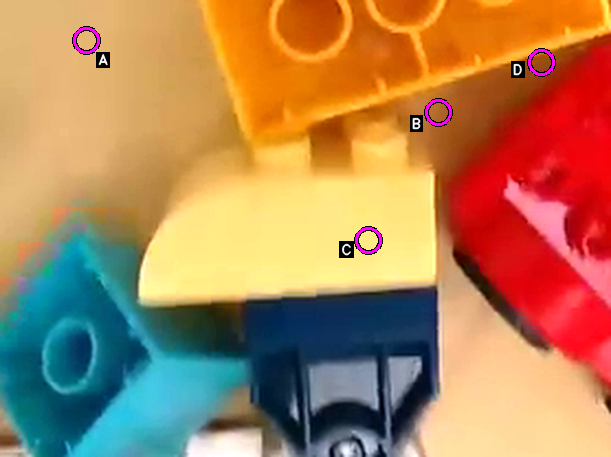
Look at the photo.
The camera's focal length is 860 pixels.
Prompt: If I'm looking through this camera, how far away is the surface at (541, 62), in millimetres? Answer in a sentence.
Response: The depth is 166 millimeters.

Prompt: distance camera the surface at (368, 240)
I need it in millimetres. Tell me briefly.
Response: Maybe 143 millimeters.

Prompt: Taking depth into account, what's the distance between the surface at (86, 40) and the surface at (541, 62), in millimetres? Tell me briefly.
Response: Somewhere around 88 millimeters.

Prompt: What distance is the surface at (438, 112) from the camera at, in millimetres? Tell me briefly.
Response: About 169 millimeters.

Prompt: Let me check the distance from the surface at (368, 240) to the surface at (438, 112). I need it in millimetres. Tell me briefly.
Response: Looks like 39 millimeters.

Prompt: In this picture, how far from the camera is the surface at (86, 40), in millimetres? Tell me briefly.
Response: 162 millimeters.

